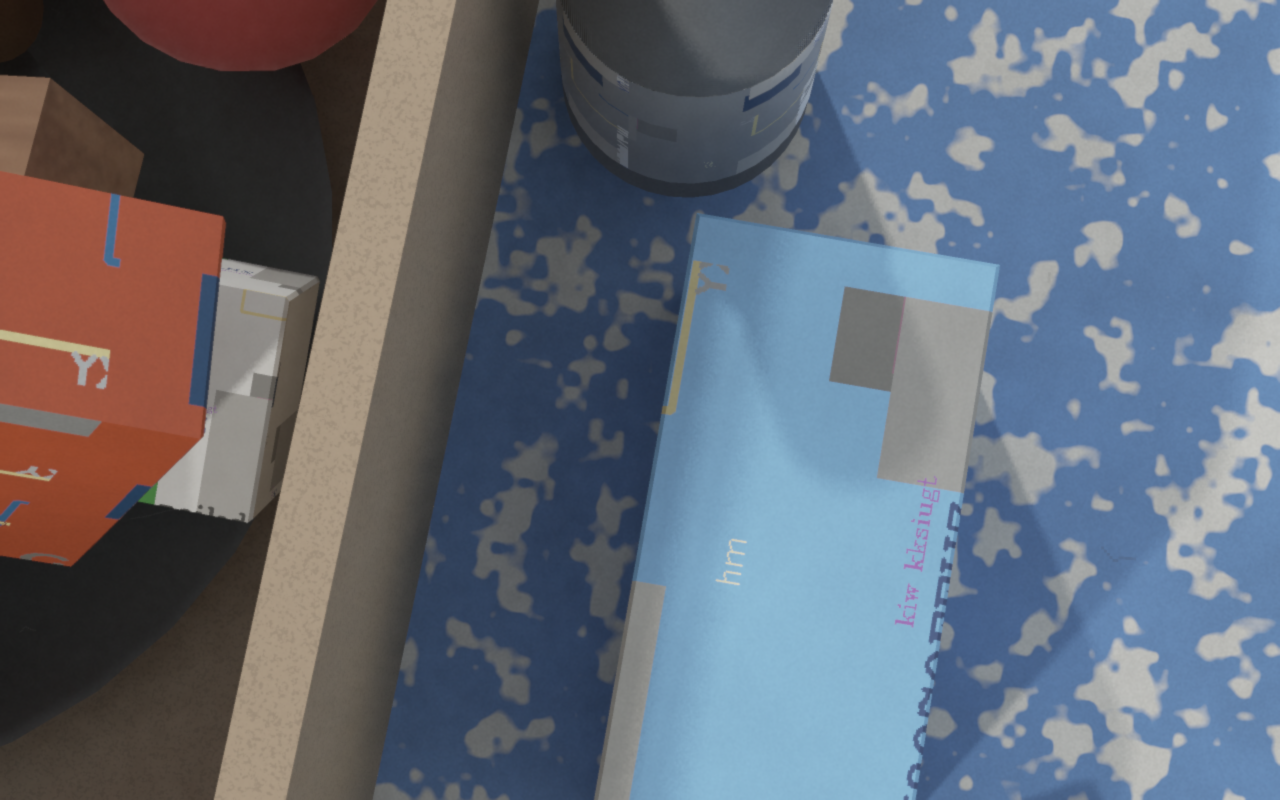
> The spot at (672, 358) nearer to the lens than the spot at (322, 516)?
No.
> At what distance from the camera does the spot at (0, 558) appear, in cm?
66.5
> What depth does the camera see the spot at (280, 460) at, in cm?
63.8
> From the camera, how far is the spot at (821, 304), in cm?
60.5
